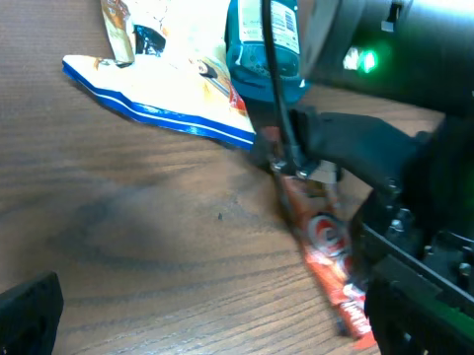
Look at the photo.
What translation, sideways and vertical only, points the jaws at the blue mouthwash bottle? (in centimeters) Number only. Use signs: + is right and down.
[2.7, -4.5]
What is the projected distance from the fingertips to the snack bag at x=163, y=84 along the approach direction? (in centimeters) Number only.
15.1
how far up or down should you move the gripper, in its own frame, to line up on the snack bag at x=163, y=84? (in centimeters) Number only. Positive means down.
-3.4
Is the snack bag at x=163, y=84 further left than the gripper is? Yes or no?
Yes
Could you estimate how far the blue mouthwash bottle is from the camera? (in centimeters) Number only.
26.3
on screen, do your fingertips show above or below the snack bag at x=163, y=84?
Below
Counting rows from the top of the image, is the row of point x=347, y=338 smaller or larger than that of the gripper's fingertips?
Larger
